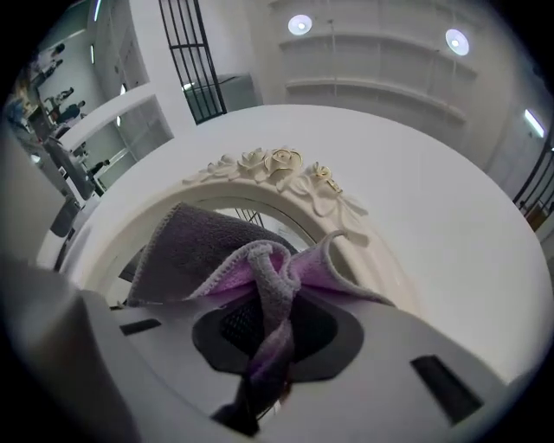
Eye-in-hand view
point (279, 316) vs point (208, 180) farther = point (208, 180)
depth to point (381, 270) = 8 cm
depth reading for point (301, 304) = 8 cm
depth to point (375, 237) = 10 cm
